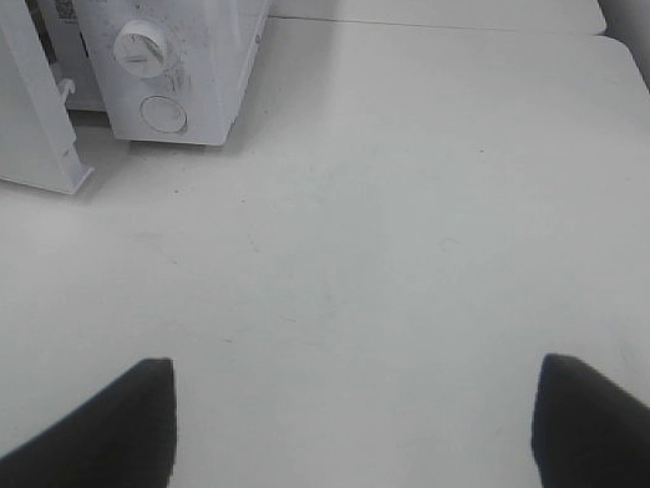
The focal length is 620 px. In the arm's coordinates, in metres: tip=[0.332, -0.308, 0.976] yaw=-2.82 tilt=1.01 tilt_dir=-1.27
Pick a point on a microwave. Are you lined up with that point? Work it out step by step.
Microwave: at (208, 40)
Going straight down, the gripper lands: below the image
Offset right in the image ≈ -0.093 m
Offset up in the image ≈ 0.342 m
Image right, in the arm's axes = (cos(yaw), sin(yaw)) = (cos(-2.82), sin(-2.82)) = (-0.949, -0.316)
Image up, in the arm's axes = (-sin(yaw), cos(yaw)) = (0.316, -0.949)
Move = offset right × image right + offset up × image up = -0.093 × (-0.949, -0.316) + 0.342 × (0.316, -0.949) = (0.196, -0.295) m
New position = tip + move = (0.332, -0.308) + (0.196, -0.295) = (0.528, -0.603) m
Distance to move = √(0.196² + (-0.295)²) = 0.354 m
Lined up (within 0.02 m)? 0.354 ≥ 0.02, so no
